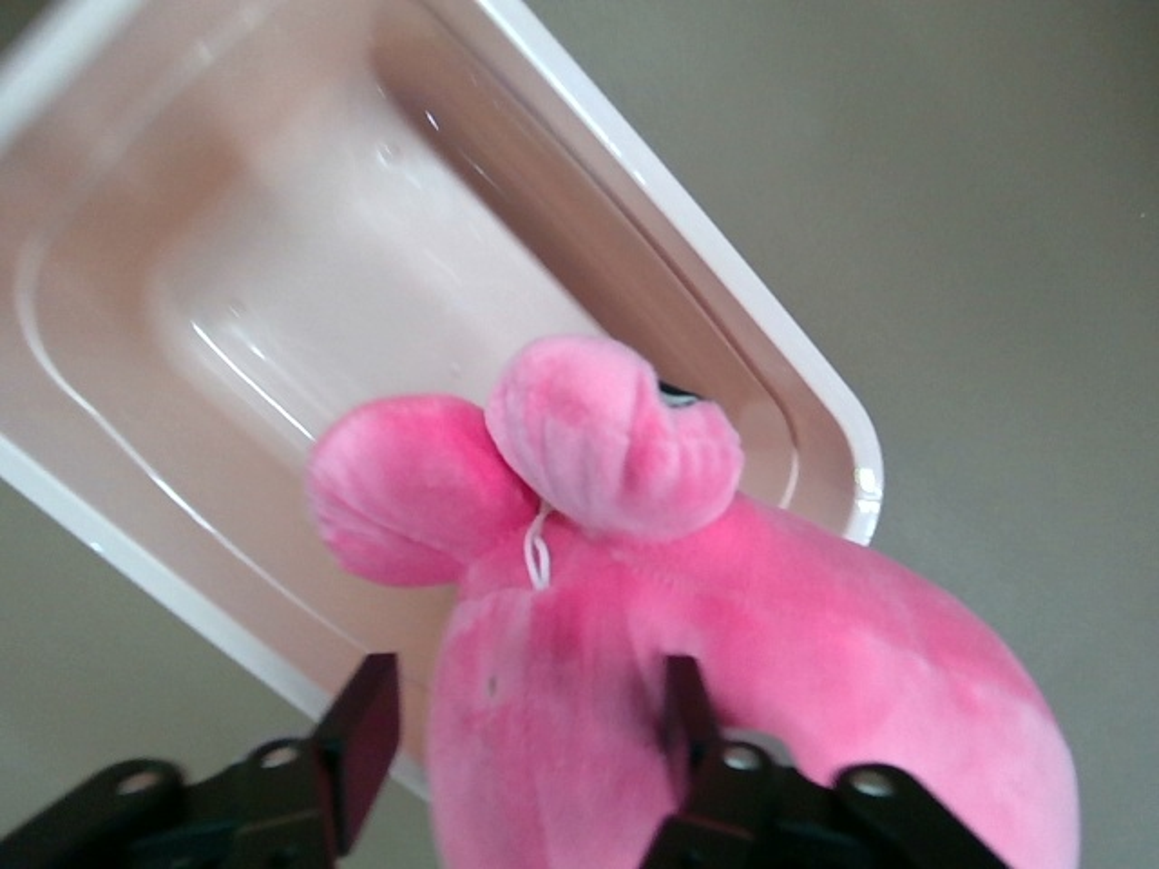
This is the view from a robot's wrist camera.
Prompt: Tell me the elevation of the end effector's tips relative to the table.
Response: 252 millimetres

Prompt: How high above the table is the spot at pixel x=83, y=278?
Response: 17 millimetres

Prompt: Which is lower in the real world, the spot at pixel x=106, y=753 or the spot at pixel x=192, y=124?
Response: The spot at pixel x=106, y=753

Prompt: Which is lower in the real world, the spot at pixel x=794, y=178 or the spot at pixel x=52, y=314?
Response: The spot at pixel x=794, y=178

